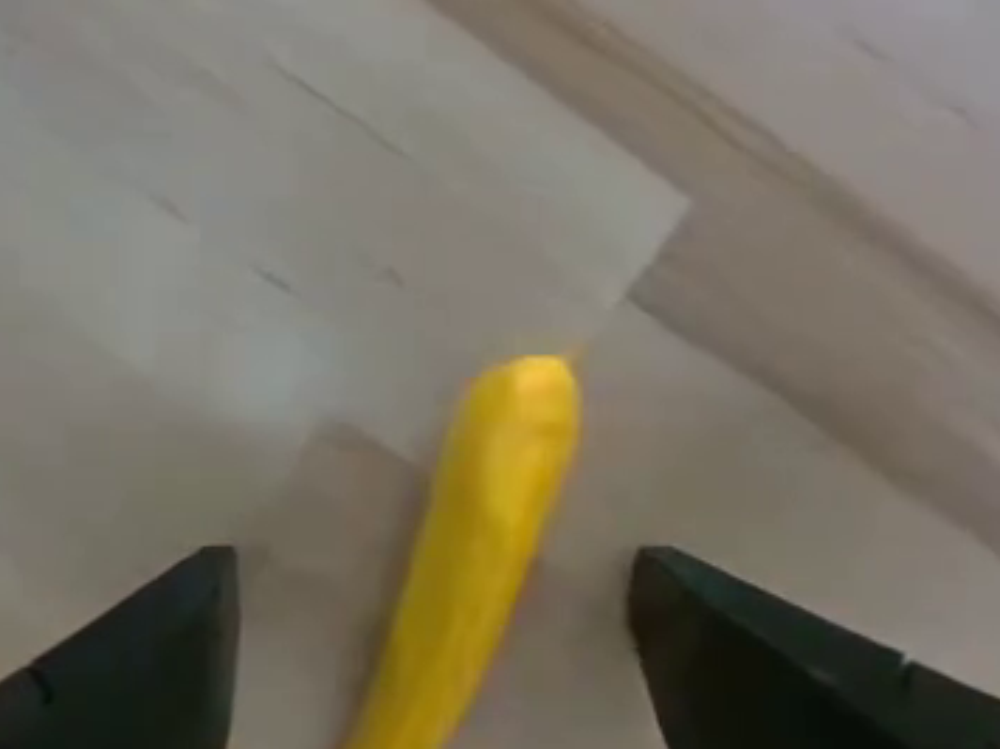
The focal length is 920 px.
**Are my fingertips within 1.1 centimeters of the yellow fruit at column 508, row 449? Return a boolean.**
False

